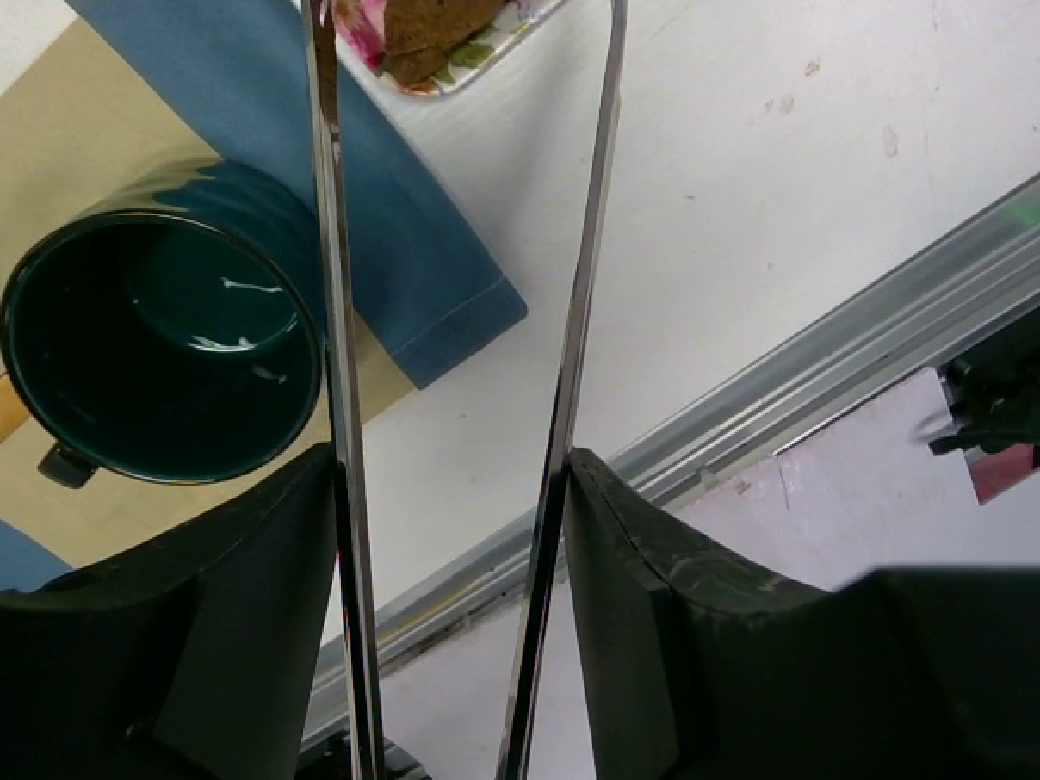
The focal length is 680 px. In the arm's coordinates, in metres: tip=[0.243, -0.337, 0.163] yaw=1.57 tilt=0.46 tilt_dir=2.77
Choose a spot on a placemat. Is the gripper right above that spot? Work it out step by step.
Placemat: pixel (431, 266)
Where the gripper would land: (404, 272)
Gap right in the picture ≈ 0.011 m
Gap up in the picture ≈ 0.001 m
Picture right, in the arm's axes = (cos(yaw), sin(yaw)) = (cos(1.57), sin(1.57)) = (0.001, 1.000)
Picture up, in the arm's axes = (-sin(yaw), cos(yaw)) = (-1.000, 0.001)
Move = gap right × picture right + gap up × picture up = 0.011 × (0.001, 1.000) + 0.001 × (-1.000, 0.001) = (-0.001, 0.011) m
New position = tip + move = (0.243, -0.337) + (-0.001, 0.011) = (0.242, -0.326) m
Length of the move = √((-0.001)² + 0.011²) = 0.011 m
Lined up (within 0.02 m)? 0.011 < 0.02, so yes
